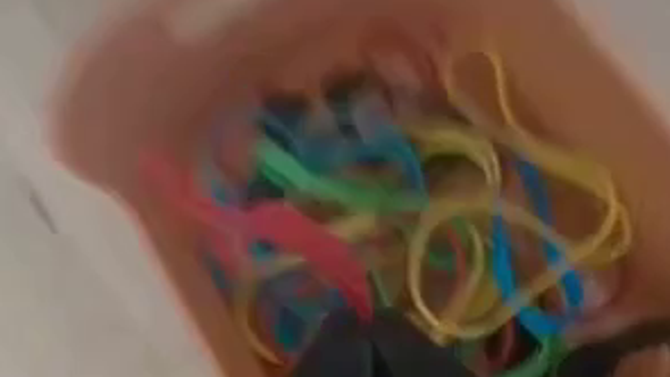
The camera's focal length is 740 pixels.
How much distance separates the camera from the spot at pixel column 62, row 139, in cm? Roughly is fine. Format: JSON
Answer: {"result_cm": 22}
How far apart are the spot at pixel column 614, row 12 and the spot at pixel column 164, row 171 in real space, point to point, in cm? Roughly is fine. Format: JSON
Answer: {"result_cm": 17}
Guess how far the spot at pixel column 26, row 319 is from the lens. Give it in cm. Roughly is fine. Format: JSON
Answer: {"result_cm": 29}
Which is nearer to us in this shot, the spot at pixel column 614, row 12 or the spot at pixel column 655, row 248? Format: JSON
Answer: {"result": "spot at pixel column 655, row 248"}
